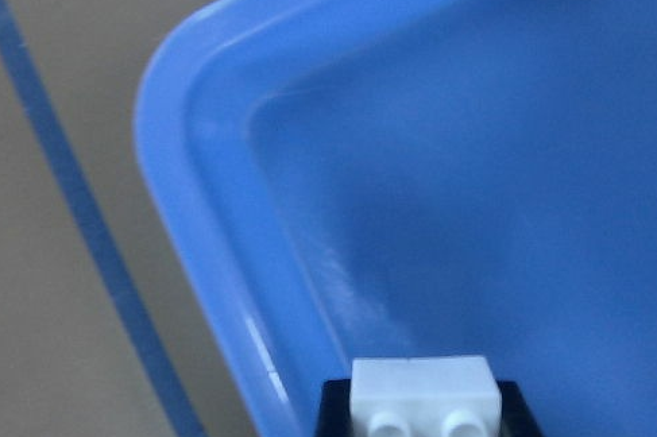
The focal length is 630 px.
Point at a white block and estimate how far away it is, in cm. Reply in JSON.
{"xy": [424, 413], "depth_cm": 13.7}
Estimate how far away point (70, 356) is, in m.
0.223
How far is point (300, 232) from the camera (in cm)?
20.9
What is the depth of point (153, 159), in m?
0.207
